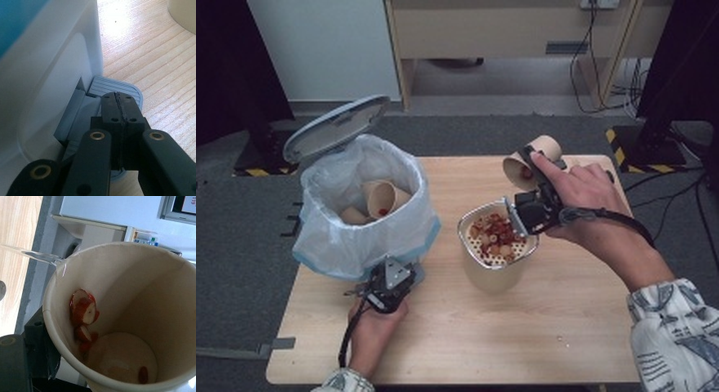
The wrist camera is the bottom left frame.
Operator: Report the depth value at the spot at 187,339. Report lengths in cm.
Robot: 8.7
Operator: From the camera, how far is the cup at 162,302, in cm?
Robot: 11.5
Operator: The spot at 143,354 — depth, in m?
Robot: 0.143
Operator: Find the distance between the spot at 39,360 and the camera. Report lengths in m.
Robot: 0.075
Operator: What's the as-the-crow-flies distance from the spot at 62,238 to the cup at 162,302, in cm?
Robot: 185.4
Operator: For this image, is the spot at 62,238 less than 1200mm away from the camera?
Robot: No.
